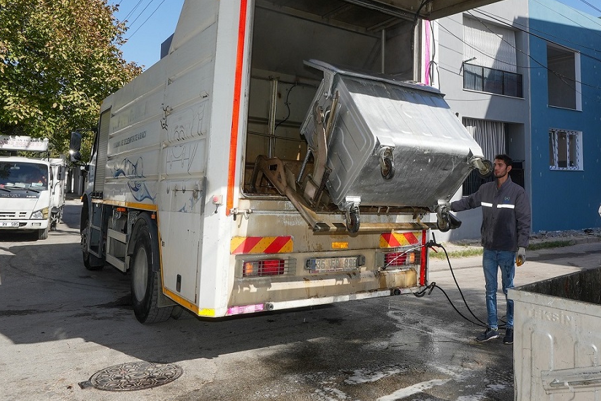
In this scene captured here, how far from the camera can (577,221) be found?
19.5 metres

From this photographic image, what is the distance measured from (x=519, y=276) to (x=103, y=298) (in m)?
6.83

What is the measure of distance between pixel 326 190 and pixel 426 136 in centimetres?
95

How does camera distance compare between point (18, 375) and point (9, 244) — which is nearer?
point (18, 375)

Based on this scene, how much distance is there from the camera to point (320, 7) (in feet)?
20.0

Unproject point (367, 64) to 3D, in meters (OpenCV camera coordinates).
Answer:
(0.79, -1.59, 6.49)

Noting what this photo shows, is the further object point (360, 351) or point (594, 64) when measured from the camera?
point (594, 64)

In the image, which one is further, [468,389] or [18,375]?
[18,375]

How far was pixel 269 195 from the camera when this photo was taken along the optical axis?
5011 mm

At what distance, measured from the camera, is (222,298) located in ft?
15.3

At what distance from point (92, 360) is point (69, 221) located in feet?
74.7

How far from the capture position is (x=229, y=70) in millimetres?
4689

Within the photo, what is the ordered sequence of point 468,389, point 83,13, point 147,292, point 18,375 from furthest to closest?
1. point 83,13
2. point 147,292
3. point 18,375
4. point 468,389

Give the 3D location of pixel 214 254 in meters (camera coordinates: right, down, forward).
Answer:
(-0.65, 0.41, 4.63)

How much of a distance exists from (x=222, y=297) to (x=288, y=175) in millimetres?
1263

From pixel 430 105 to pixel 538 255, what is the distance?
385 inches

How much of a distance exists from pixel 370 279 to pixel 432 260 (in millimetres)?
7570

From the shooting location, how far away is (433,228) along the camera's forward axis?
5.63 meters

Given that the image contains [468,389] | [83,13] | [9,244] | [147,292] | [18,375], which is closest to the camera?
[468,389]

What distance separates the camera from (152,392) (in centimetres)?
460

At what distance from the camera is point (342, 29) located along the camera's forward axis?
6426mm

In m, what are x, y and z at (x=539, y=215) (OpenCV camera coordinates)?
(8.03, 0.52, 18.39)

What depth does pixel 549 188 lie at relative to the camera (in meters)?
18.7
